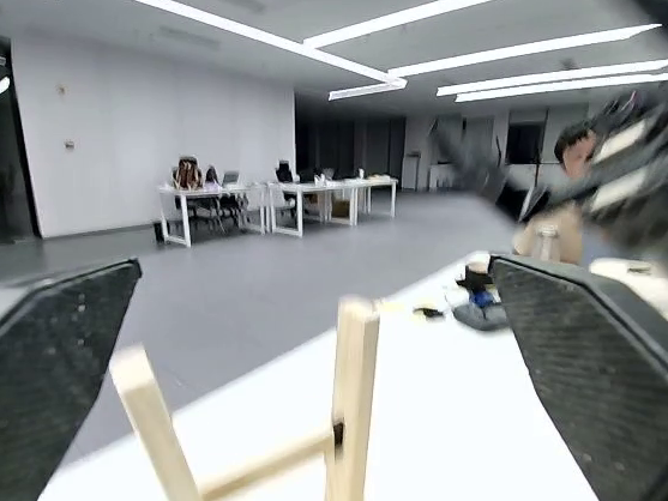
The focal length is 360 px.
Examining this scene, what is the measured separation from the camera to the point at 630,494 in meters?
0.064

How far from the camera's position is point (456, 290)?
1051mm

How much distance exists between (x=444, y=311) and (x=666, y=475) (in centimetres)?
88.0

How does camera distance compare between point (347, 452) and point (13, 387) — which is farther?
point (347, 452)

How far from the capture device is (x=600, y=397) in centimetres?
6.8

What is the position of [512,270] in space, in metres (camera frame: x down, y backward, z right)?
(0.005, -0.091, 0.045)

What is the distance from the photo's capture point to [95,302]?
85mm

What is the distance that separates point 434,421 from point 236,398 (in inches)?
12.05

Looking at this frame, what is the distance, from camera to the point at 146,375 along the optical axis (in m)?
0.192

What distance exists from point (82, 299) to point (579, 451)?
0.367ft

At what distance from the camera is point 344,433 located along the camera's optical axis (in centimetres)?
25.6

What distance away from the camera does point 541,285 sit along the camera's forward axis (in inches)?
3.19

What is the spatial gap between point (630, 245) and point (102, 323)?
230 mm

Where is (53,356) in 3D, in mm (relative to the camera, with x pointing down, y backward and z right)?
(22, -74, -57)

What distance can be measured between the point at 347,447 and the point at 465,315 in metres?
0.648

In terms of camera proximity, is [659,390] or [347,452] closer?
[659,390]

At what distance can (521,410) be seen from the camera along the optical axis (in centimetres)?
54.8

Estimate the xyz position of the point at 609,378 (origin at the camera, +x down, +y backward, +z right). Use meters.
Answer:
(0.024, -0.066, 0.051)

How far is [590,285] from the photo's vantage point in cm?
7.0

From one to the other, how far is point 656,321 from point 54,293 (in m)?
0.115
